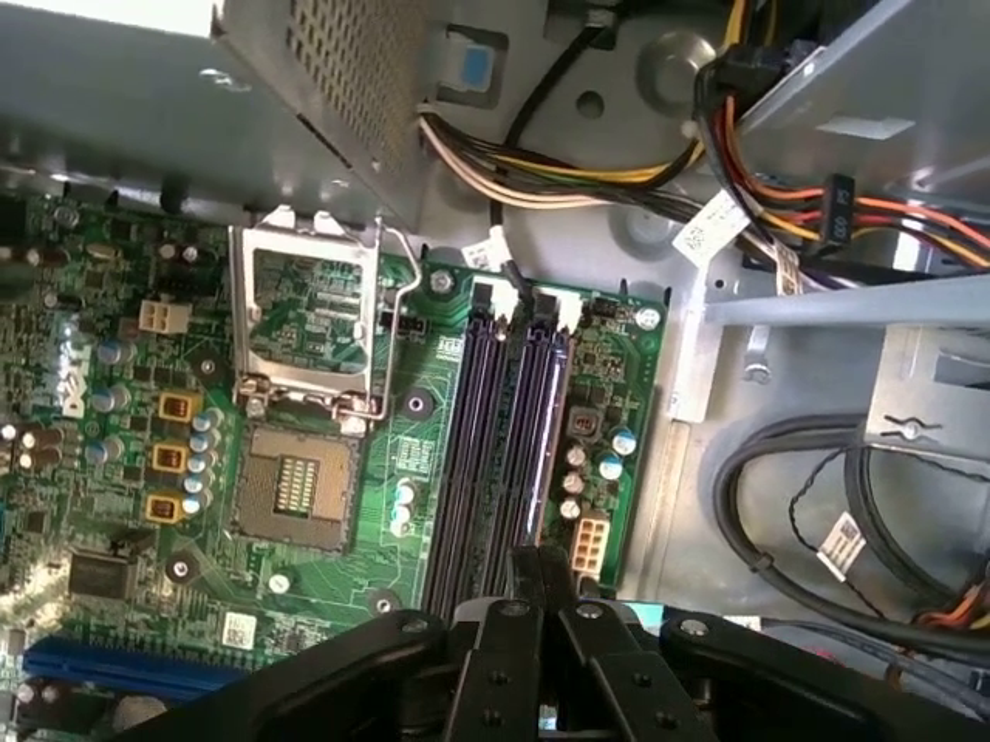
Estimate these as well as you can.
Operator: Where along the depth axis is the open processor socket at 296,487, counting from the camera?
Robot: Looks like 21.8 centimetres.
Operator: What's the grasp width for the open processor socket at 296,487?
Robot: Just about 4.2 centimetres.
